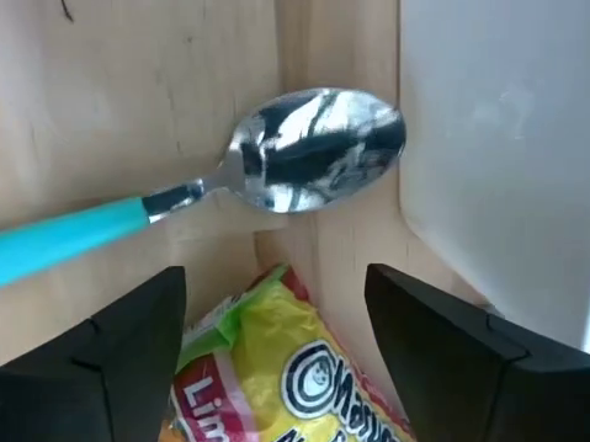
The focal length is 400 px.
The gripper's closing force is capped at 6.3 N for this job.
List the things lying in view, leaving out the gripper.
spoon, colourful packet, white plastic object

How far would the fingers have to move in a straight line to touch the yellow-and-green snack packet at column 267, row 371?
Around 1 inch, I'd say.

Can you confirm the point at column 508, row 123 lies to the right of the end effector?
Yes

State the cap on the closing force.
6.3 N

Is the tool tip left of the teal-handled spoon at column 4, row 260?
No

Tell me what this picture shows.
A gripper's two black fingers are above a wooden surface with a teal-handled metal spoon, a shiny yellow, red and green packet, and a smooth white object at the right.

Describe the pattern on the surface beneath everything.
light wood grain

